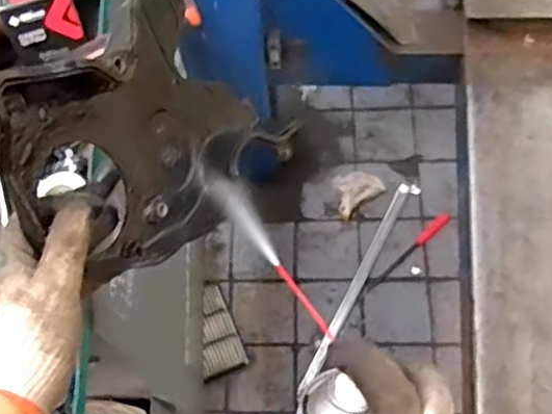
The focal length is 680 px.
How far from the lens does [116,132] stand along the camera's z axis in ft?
1.720

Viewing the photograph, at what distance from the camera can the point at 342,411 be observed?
37.7 cm

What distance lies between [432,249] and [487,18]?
0.553 meters

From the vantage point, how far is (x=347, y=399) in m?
0.371

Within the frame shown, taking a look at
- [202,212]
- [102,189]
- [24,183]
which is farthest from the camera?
[202,212]

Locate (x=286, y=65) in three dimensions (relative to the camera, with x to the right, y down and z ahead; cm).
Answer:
(1.9, -27.0, 133.3)

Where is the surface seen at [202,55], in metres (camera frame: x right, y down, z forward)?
(-0.128, -0.260, 1.195)

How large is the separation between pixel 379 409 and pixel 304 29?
1.044 meters

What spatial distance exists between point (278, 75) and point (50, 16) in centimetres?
67.9

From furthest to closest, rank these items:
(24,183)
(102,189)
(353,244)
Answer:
(353,244), (102,189), (24,183)

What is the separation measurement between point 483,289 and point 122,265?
29.29 inches

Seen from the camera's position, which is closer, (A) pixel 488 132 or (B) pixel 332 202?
(A) pixel 488 132

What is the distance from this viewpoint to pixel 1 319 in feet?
1.402

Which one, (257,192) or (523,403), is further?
(257,192)

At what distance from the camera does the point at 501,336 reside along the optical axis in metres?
1.077

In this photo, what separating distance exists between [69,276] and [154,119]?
169mm

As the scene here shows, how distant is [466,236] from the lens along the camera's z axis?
3.865 feet

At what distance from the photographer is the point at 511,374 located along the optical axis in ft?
3.487

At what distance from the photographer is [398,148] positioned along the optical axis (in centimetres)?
172.9

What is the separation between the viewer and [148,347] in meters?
1.256

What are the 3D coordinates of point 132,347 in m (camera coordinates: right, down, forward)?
(-0.267, 0.262, 1.248)

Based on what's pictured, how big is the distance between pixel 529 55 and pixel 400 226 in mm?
498

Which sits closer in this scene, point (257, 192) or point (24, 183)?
point (24, 183)
